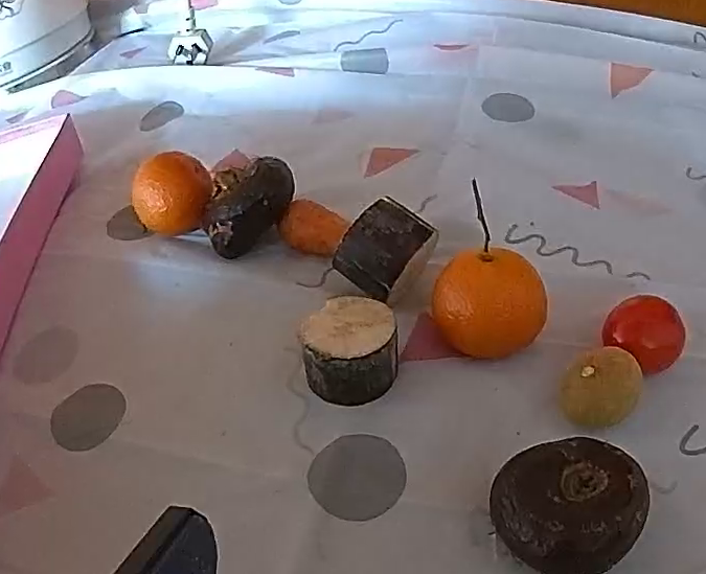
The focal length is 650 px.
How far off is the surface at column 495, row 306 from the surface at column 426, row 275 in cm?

5.6 centimetres

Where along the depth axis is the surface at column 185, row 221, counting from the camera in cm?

28.4 centimetres

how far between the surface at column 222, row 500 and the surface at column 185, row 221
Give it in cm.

13.8 centimetres

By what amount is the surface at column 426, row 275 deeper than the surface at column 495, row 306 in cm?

5.2 centimetres

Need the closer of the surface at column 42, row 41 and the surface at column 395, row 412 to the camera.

the surface at column 395, row 412

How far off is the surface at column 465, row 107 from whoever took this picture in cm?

36.2 centimetres

